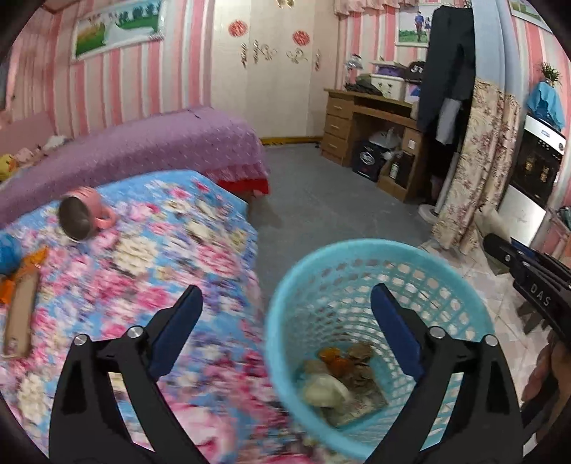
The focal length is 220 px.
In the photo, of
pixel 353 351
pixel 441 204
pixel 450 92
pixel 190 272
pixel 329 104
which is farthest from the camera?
pixel 329 104

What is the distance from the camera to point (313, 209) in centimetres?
133.4

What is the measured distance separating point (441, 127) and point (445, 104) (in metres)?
0.15

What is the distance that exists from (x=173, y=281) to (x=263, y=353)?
11.4 centimetres

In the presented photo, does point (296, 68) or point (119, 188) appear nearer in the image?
point (119, 188)

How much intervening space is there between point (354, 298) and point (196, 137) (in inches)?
35.53

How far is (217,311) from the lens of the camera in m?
0.18

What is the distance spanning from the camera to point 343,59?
2.14 m

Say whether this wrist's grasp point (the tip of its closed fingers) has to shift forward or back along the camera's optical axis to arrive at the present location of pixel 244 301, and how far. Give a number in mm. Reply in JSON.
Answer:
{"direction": "forward", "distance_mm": 78}

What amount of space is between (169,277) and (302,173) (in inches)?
67.22

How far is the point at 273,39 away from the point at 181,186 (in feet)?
7.97

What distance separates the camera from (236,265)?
0.902 feet

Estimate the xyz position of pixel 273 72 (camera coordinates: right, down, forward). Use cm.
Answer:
(-12.4, -171.1, 200.7)

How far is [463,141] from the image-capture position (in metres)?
0.92

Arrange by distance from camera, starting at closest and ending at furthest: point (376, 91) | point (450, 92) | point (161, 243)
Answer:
1. point (161, 243)
2. point (450, 92)
3. point (376, 91)

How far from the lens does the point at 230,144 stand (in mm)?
938

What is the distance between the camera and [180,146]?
839mm

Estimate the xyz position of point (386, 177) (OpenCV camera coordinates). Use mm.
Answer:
(819, -399, 1619)

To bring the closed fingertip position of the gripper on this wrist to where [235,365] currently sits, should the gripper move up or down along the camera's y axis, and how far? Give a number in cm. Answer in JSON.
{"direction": "down", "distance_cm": 6.9}

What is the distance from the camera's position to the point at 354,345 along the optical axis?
345mm

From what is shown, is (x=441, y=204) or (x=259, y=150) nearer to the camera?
(x=259, y=150)

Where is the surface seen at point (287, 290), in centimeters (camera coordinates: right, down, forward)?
(0.2, 5.7, 19.5)

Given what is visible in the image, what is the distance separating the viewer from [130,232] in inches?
9.73

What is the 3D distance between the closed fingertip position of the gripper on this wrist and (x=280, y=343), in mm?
57

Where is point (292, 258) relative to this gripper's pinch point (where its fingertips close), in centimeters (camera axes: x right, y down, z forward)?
(3.4, 10.4, 83.9)

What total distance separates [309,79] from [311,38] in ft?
1.88

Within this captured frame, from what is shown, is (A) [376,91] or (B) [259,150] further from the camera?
(A) [376,91]
